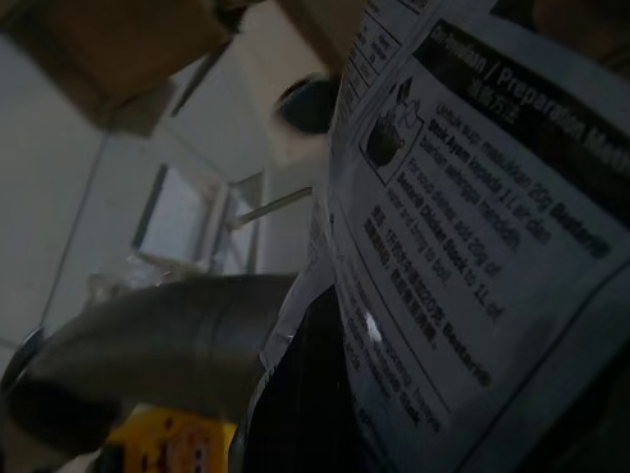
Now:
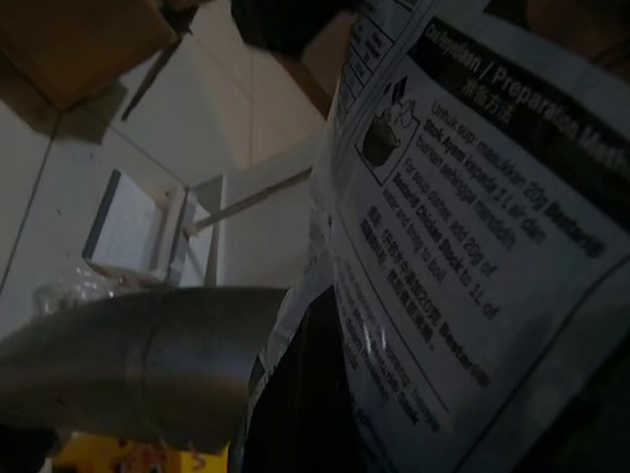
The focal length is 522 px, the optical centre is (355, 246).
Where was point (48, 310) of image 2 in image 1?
[99, 298]
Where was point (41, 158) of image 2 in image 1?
[96, 151]
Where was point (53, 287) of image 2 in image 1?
[105, 275]
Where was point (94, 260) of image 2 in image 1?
[142, 251]
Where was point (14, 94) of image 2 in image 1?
[74, 90]
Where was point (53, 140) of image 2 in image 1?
[108, 134]
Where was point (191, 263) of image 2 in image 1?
[233, 255]
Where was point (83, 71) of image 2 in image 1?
[139, 69]
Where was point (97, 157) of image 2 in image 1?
[148, 150]
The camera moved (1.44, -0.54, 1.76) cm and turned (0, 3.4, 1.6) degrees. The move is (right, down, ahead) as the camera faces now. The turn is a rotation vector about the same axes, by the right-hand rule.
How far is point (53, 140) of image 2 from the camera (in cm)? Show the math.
In image 1: (108, 134)
Lens distortion: small
Corrected for the turn = (108, 134) rotated by (0, -3.4, -1.6) degrees = (66, 138)
Shift in x = 66 - 53 = 13 px
Pixels from centre = 66 - 355 = -289 px
Depth = (focal length * move right - pixels from centre * move ahead) / shift = (522 * 1.44 - (-289) * 1.76) / 13 = (751.68 - (-508.64)) / 13 = 1260.32 / 13 = 96.9 cm
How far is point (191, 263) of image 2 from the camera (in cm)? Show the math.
In image 1: (233, 255)
Lens distortion: small
Corrected for the turn = (233, 255) rotated by (0, -3.4, -1.6) degrees = (200, 259)
Shift in x = 200 - 191 = 9 px, too small to triangulate
Estimated depth ≈ 110.8 cm
